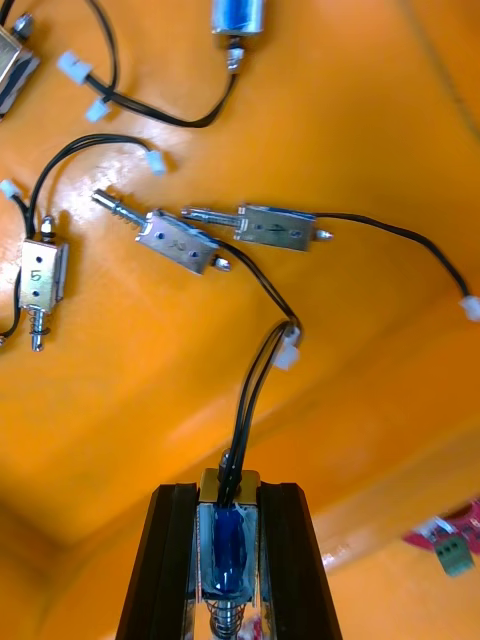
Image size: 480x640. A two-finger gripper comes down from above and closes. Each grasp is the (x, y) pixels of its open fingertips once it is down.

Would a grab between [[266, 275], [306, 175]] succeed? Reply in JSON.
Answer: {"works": true}

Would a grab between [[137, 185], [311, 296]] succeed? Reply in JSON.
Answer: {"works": false, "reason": "slips"}

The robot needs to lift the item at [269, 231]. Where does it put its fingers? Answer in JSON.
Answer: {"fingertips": [[184, 294], [223, 163]]}

